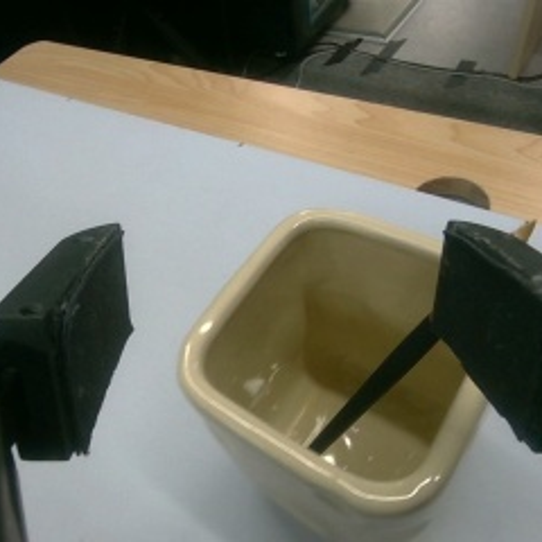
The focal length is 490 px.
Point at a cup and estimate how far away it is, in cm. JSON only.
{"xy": [335, 475], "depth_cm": 11.7}
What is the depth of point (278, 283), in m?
0.18
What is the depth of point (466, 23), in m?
1.63
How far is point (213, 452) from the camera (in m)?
0.23
